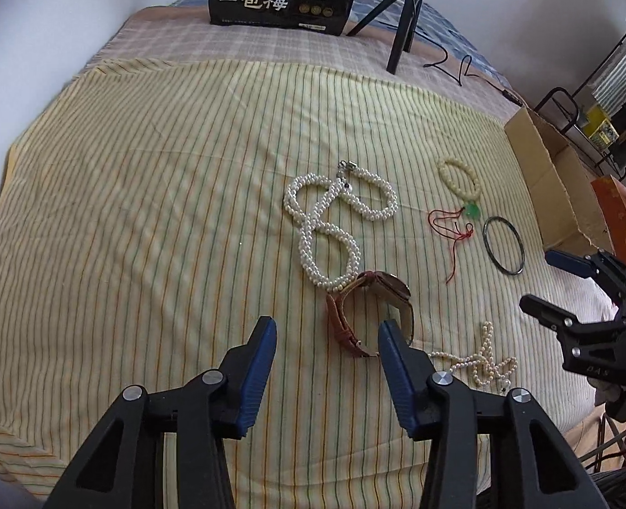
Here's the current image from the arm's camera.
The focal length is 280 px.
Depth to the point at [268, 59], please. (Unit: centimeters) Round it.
29cm
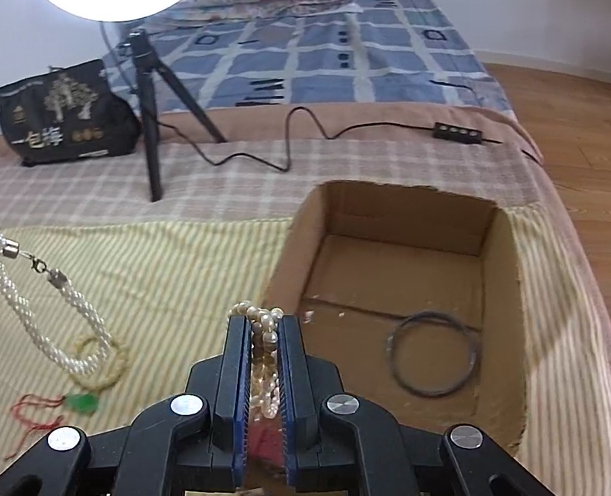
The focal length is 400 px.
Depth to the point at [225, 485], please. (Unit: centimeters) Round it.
7cm
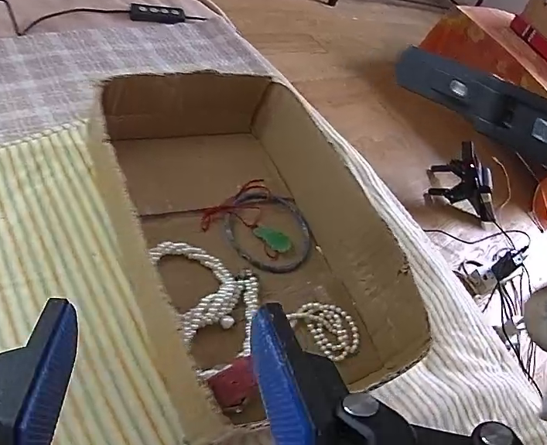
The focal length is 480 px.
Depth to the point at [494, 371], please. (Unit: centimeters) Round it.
40cm
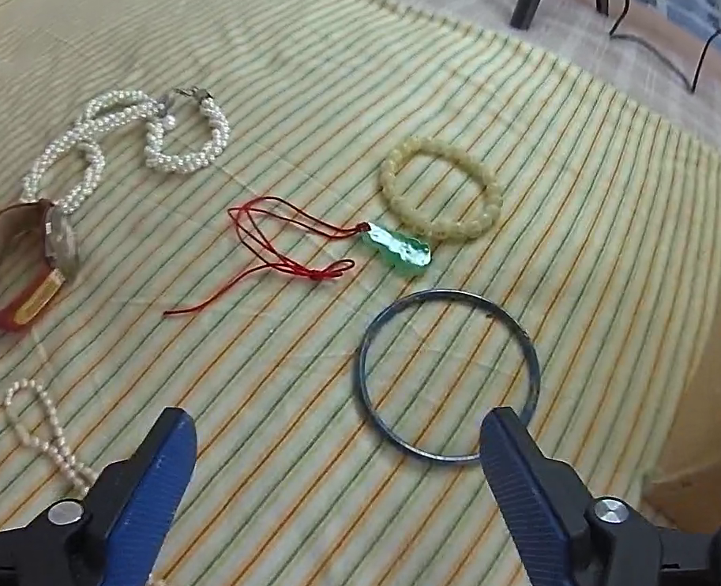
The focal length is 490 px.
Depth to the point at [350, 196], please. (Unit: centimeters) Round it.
21cm
